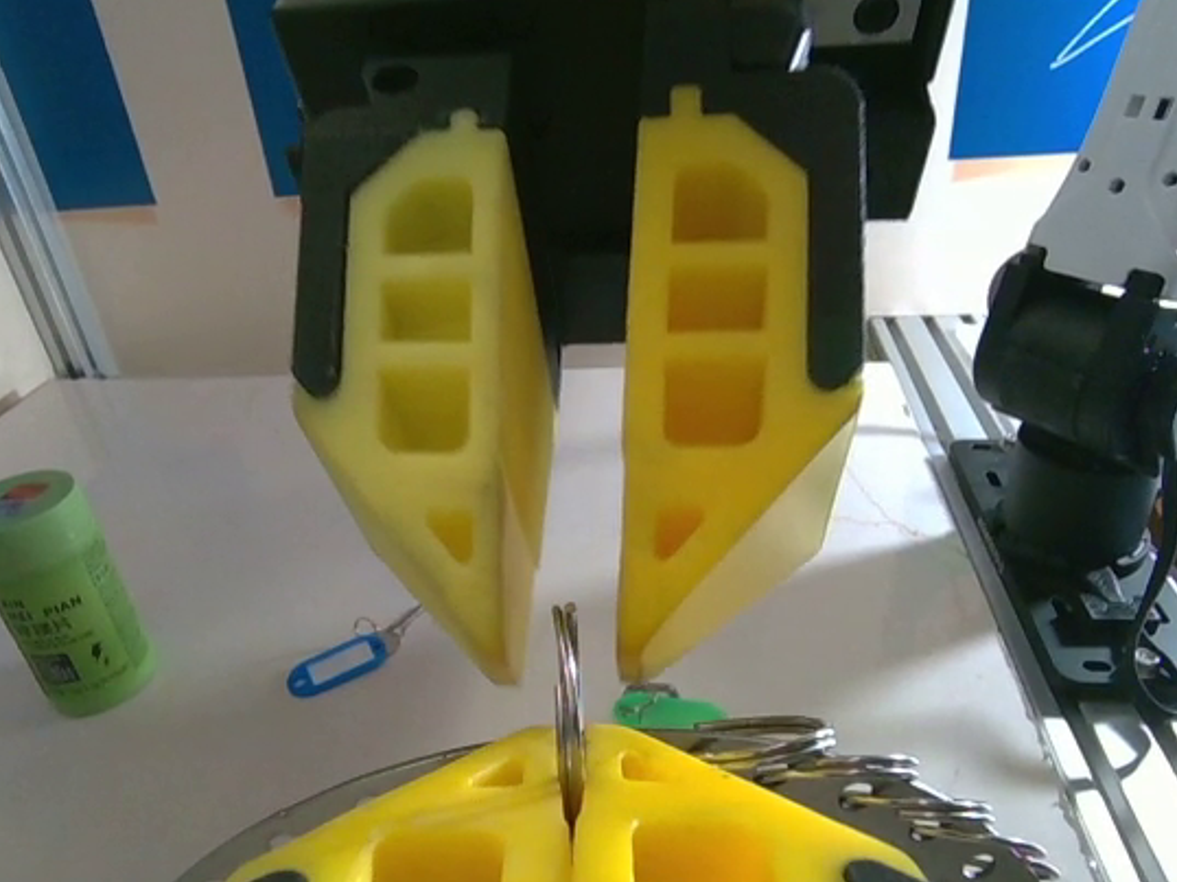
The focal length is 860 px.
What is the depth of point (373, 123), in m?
0.109
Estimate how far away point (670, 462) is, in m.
0.092
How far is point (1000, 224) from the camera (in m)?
0.658
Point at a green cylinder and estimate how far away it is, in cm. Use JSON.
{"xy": [27, 532], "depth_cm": 35.2}
